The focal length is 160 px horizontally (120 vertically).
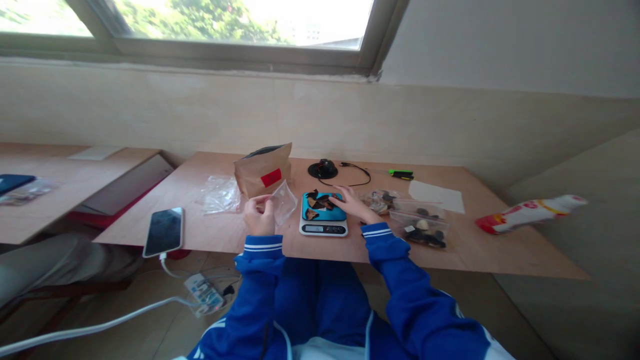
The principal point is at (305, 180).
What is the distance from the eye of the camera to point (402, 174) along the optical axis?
25.17 inches

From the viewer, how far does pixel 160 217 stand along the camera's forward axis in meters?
0.45

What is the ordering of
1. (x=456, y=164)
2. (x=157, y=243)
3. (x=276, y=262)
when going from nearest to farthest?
(x=276, y=262) → (x=157, y=243) → (x=456, y=164)

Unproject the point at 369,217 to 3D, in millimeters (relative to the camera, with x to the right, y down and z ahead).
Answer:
(144, 109, 358)

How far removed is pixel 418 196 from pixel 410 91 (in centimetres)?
45.2

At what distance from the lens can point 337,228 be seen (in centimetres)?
44.4

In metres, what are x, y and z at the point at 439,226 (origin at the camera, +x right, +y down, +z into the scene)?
(0.364, 0.164, 0.434)

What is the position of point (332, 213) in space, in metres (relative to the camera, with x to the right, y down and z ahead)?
(0.078, 0.124, 0.465)

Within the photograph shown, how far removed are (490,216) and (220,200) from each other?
809 mm

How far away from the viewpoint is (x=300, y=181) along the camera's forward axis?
61.2 centimetres

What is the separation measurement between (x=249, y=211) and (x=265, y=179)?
0.17 meters

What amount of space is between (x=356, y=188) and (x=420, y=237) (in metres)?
0.26

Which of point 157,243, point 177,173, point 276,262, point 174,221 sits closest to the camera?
point 276,262

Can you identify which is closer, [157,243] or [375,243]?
[375,243]

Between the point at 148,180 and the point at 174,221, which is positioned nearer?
the point at 174,221

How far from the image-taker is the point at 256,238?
0.30 meters

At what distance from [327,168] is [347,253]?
387 millimetres

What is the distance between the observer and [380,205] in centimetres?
48.7

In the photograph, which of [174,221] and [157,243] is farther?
[174,221]

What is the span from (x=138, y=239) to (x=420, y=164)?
102.0cm

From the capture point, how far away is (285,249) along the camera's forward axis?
0.42 m

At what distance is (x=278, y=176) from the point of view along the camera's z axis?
482 millimetres

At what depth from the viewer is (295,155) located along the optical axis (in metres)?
0.69
